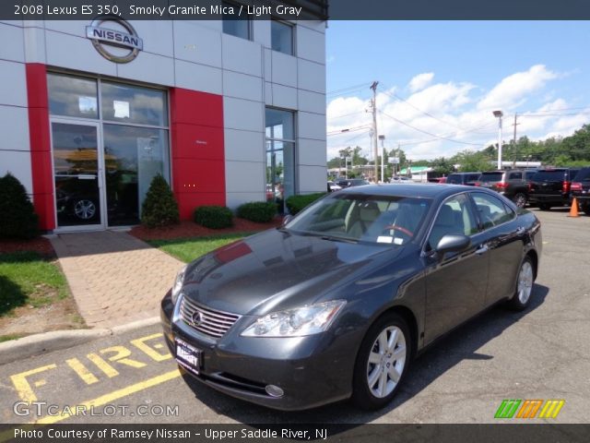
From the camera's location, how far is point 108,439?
9.07ft

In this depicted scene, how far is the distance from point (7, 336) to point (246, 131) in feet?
31.3

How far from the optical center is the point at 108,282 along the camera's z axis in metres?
6.14

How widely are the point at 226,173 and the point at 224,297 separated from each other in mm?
9713

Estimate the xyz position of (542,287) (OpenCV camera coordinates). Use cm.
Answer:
(359, 96, 623)

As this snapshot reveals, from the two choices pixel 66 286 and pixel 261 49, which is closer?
pixel 66 286

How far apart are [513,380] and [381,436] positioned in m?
1.40

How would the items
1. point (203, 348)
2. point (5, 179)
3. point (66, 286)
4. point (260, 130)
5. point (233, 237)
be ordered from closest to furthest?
point (203, 348) < point (66, 286) < point (5, 179) < point (233, 237) < point (260, 130)

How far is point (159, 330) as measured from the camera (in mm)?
4574

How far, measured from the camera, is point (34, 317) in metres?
4.75

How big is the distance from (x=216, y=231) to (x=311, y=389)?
8469 millimetres

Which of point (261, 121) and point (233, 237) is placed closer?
point (233, 237)

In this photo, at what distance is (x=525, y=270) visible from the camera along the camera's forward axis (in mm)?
5207

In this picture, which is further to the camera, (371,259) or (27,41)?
(27,41)

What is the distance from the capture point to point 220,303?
9.55 feet

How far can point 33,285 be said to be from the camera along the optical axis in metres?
5.79

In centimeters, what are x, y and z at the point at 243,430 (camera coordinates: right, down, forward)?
(-33, 136, 280)

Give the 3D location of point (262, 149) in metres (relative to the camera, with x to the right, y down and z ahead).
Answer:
(-1.01, -2.23, 13.25)

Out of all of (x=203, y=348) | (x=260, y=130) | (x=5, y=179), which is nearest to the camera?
(x=203, y=348)

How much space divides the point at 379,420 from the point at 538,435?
101cm

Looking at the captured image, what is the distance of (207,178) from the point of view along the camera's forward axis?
39.1ft

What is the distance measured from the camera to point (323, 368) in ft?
8.55

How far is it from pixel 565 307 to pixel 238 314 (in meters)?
4.48
